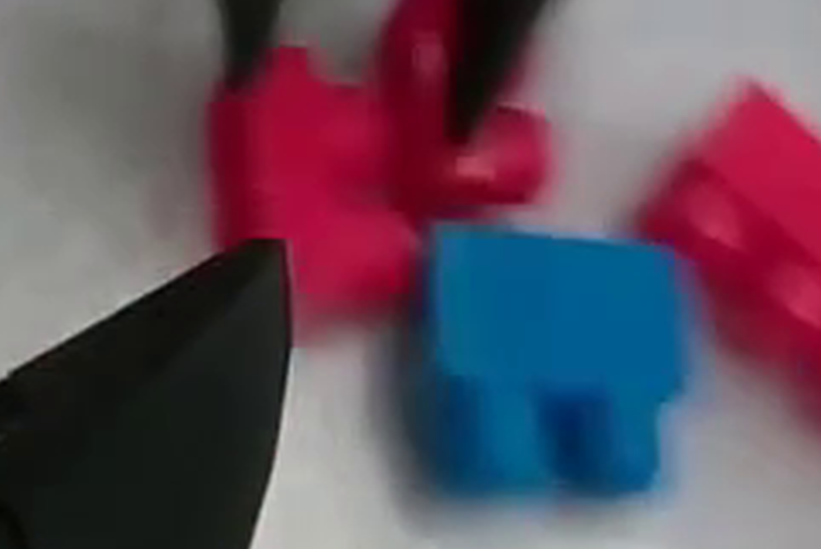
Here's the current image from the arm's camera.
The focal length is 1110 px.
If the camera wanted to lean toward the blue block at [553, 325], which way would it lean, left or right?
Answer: right
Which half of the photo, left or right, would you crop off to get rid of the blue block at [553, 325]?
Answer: right
